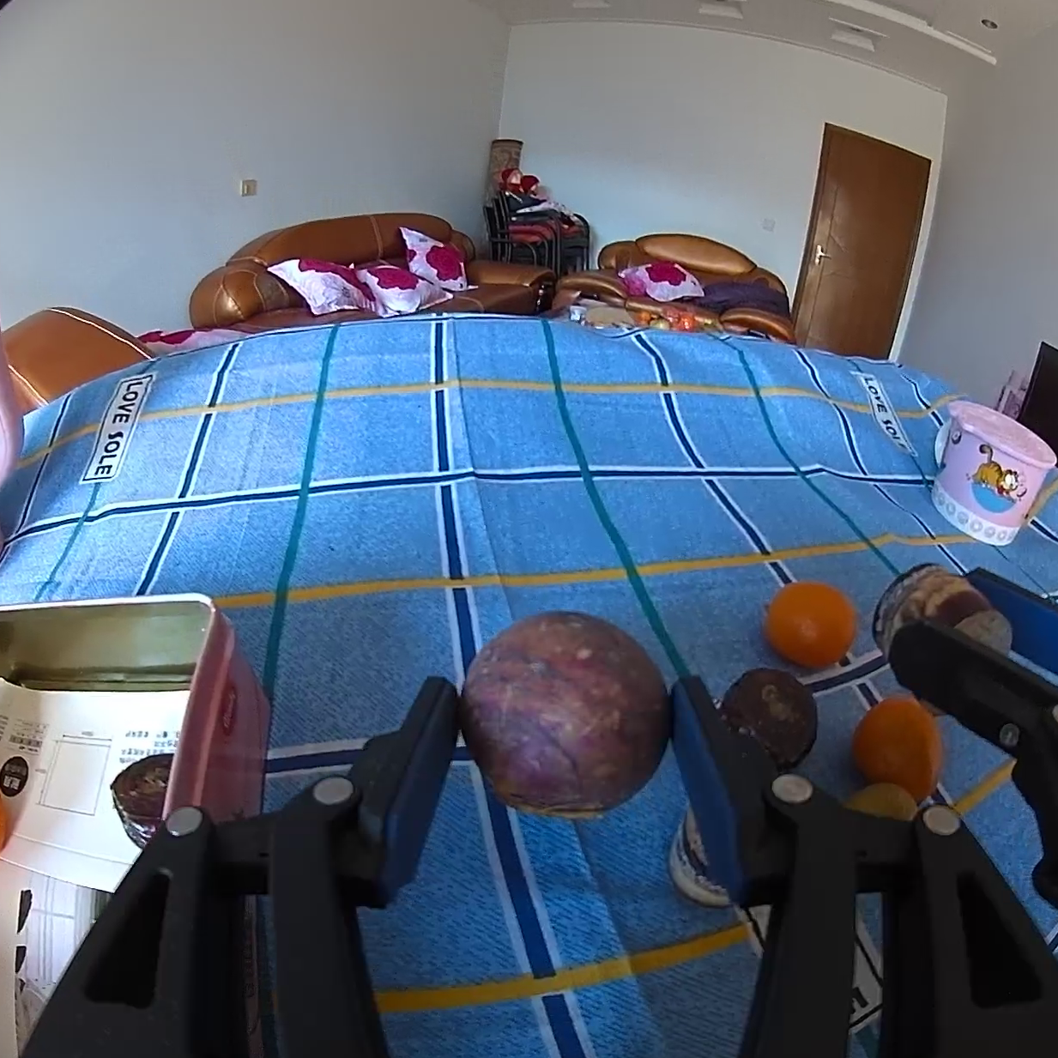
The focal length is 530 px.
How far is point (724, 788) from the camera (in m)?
0.079
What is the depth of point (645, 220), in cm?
343.8
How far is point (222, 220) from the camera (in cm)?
168.3
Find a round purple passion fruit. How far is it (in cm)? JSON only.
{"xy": [565, 718], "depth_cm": 10.0}
